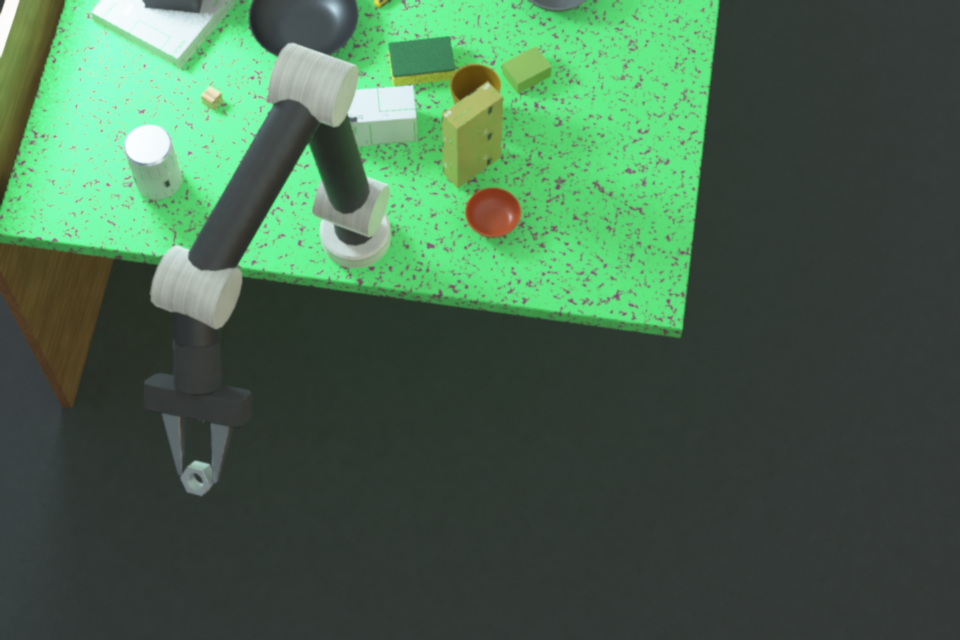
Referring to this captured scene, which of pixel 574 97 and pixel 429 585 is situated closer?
pixel 574 97

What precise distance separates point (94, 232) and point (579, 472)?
1047 millimetres

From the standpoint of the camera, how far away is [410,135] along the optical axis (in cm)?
275.6

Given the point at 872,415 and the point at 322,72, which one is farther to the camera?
the point at 872,415

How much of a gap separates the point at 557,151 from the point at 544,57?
16.4cm

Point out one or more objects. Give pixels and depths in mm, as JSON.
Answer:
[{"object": "nut", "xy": [193, 483], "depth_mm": 2350}, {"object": "sponge", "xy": [421, 60], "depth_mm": 2806}]

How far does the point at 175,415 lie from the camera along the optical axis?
7.538 feet

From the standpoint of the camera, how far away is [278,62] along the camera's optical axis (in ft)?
7.144

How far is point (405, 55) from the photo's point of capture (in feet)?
9.218

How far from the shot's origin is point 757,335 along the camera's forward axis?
3.377 metres

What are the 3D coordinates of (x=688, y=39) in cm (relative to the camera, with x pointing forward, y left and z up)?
(286.6, -34.4, 46.2)

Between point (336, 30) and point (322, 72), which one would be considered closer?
point (322, 72)

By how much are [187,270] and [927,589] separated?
63.48 inches

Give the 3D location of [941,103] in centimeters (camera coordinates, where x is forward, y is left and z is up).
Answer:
(361.4, -96.0, 45.0)

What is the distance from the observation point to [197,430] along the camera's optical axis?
3.281m

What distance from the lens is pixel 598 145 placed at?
277.5 cm

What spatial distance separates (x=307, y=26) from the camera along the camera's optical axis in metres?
2.866

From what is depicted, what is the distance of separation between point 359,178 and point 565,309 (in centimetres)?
39.7
